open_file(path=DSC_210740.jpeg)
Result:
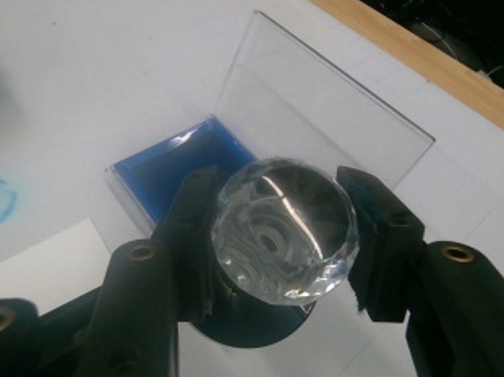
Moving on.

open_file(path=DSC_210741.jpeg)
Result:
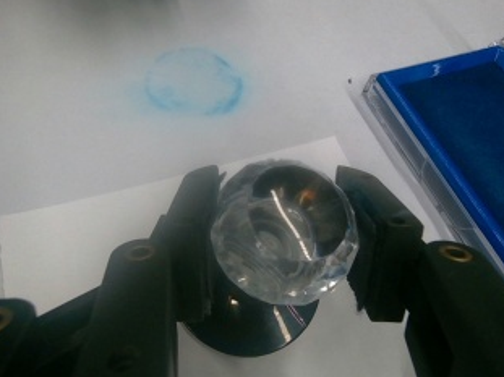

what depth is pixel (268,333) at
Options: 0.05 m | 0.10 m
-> 0.10 m
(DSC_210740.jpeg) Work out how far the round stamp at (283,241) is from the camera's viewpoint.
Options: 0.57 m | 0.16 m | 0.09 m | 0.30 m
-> 0.09 m
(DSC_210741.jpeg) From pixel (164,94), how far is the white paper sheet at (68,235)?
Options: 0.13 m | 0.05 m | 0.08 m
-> 0.08 m
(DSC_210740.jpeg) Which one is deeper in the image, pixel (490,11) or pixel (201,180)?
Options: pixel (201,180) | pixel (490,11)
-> pixel (490,11)
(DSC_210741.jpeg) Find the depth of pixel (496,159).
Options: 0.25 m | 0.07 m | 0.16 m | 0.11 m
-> 0.16 m
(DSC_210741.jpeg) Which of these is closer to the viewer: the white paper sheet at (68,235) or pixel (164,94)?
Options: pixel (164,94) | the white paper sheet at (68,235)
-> the white paper sheet at (68,235)
